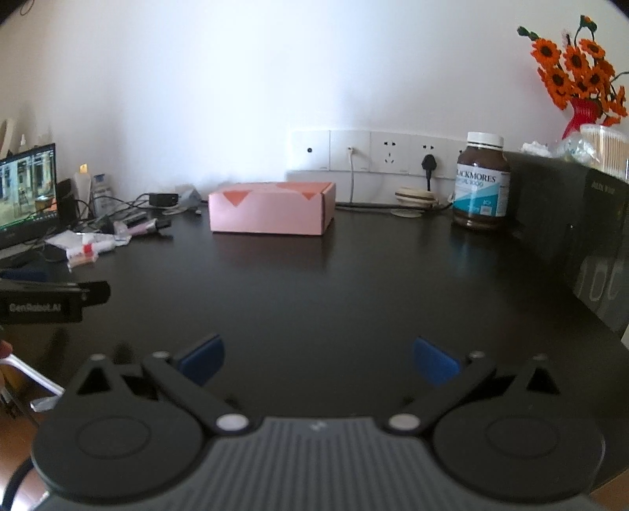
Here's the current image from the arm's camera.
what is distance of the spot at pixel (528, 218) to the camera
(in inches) 15.3 inches
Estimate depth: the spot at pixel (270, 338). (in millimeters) 194 millimeters
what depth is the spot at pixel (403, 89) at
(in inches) 20.4 inches
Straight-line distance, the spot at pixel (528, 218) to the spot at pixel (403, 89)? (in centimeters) 36.7 centimeters
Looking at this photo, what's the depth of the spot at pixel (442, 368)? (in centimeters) 9.7 centimeters
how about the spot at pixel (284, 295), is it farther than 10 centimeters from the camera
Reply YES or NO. YES
